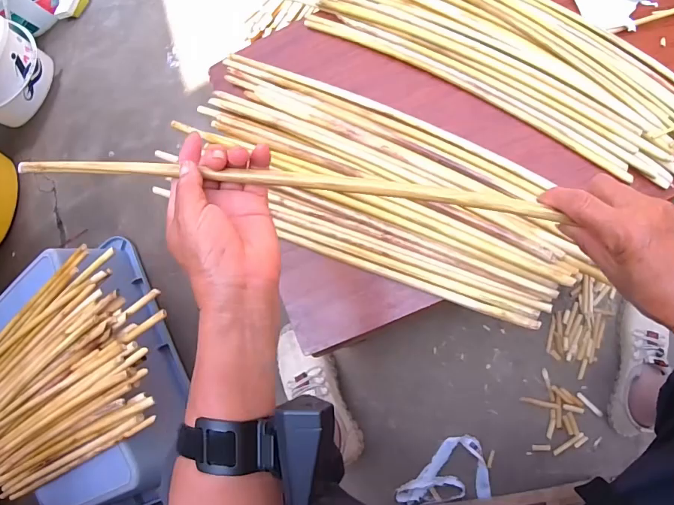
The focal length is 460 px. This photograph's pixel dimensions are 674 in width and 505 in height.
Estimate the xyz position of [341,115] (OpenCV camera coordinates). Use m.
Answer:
(0.004, -0.172, 0.564)

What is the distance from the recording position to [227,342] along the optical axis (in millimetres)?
280

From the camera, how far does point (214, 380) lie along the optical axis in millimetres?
277

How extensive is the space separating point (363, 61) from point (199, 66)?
46.8 centimetres

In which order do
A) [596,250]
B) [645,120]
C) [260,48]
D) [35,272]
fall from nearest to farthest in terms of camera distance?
[596,250] < [645,120] < [260,48] < [35,272]

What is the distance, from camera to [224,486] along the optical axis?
25.9 cm

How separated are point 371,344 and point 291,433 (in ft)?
1.522

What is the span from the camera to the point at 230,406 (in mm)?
273

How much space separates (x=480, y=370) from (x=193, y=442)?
1.705 feet

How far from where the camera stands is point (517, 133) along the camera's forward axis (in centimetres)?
52.1

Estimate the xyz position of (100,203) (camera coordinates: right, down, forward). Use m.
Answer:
(-0.512, -0.114, 0.908)

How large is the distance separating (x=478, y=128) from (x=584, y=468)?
0.543 meters

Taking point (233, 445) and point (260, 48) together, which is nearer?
point (233, 445)

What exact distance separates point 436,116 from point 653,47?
34.0 cm

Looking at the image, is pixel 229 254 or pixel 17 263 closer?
pixel 229 254

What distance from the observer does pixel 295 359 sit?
2.314 ft

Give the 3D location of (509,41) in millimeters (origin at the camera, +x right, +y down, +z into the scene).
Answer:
(215, -275, 520)

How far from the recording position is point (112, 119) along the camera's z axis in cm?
96.3

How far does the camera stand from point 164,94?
3.006 ft

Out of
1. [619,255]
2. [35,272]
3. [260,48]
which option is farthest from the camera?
[35,272]

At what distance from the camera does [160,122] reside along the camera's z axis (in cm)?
90.9

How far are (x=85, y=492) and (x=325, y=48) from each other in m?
0.789

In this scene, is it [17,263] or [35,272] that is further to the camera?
[17,263]
